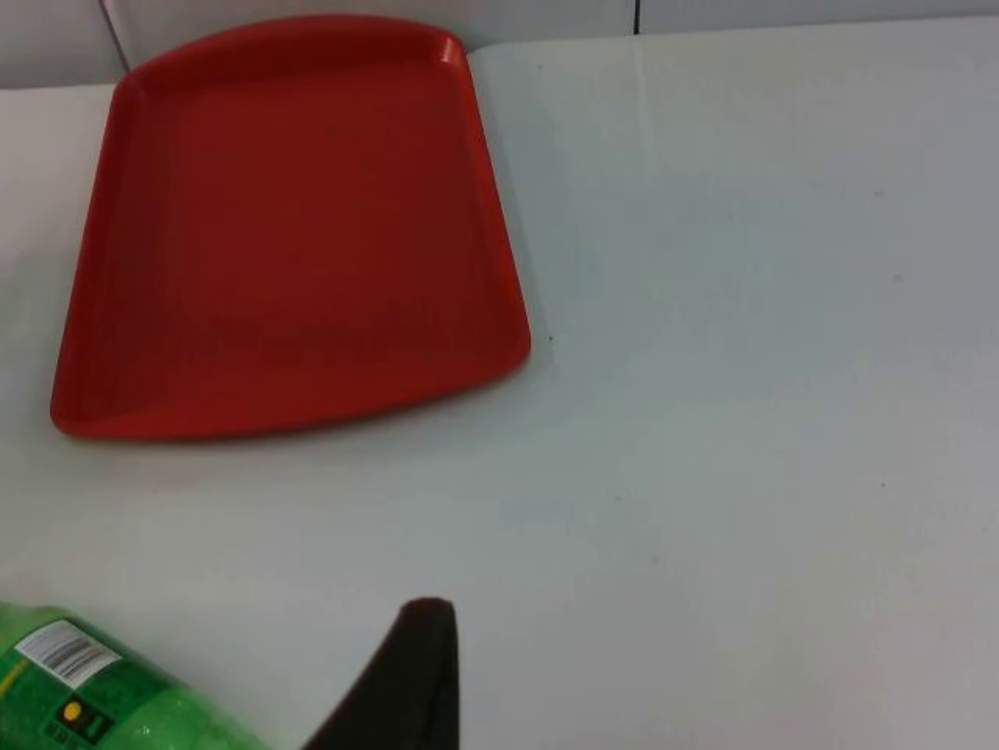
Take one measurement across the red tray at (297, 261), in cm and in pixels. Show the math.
Real span ~ 25.6 cm
Opposite edges: (78, 261), (494, 187)
Span in pixels = sqrt((494 - 78)**2 + (261 - 187)**2) = 423 px
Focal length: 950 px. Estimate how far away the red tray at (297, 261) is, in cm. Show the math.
Depth = focal length * real span / span in pixels = 950 * 25.6 / 423 = 57.5 cm
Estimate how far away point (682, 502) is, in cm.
45.3
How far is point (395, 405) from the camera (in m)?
0.48
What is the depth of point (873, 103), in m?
0.65
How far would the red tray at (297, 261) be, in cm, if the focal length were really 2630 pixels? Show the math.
Depth = focal length * real span / span in pixels = 2630 * 25.6 / 423 = 159.2 cm
